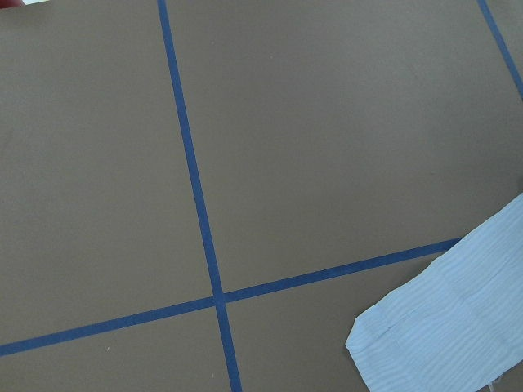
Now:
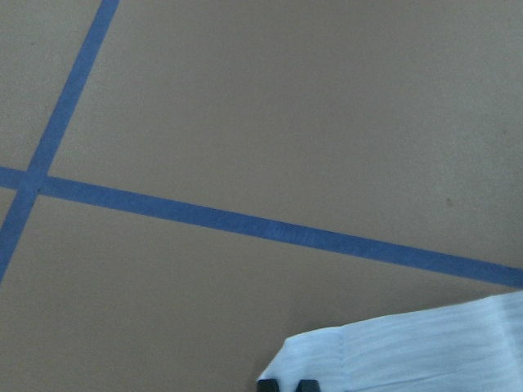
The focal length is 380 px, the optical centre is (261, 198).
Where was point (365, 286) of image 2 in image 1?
[379, 279]
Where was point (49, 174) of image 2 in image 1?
[224, 291]
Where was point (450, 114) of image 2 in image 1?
[386, 176]
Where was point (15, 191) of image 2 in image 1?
[212, 306]
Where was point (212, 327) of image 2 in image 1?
[326, 325]
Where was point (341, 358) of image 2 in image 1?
[382, 315]
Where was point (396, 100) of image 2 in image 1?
[358, 180]
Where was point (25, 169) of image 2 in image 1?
[212, 294]
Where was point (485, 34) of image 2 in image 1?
[387, 119]
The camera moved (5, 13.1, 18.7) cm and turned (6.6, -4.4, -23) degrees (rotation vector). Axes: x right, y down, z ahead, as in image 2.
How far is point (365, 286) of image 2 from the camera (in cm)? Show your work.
Match in image 1: (379, 279)
Lens distortion: small
Corrected for the turn = (379, 279) rotated by (-6.6, 4.4, 23) degrees = (363, 376)
Shift in y = 376 - 286 = 90 px
Pixels from centre = 376 - 198 = 178 px
Depth = (focal length * move down - pixels from centre * move ahead) / shift = (380 * 13.1 - 178 * 18.7) / 90 = (4978 - 3328.6) / 90 = 1649.4 / 90 = 18.3 cm
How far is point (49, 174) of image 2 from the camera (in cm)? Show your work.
Match in image 1: (224, 291)
Lens distortion: small
Corrected for the turn = (224, 291) rotated by (-6.6, 4.4, 23) degrees = (209, 320)
Shift in x = 209 - 49 = 160 px
Pixels from centre = 209 - 261 = -52 px
Depth = (focal length * move right - pixels from centre * move ahead) / shift = (380 * 5 - (-52) * 18.7) / 160 = (1900 - (-972.4)) / 160 = 2872.4 / 160 = 18.0 cm
